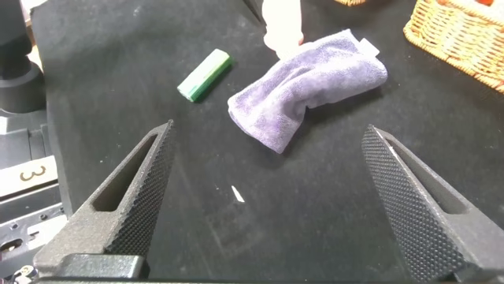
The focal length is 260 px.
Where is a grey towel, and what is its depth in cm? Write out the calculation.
Location: (331, 72)
Edges: (244, 131), (361, 51)
Size in pixels = √((361 - 244)² + (131 - 51)²) = 142 px
Physical size ≈ 15.9 cm
Depth = focal length · physical size / size in pixels = 260 · 15.9 / 142 = 29.1 cm
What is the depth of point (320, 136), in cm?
28.3
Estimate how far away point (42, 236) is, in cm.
36.2
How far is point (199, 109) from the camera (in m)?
0.344
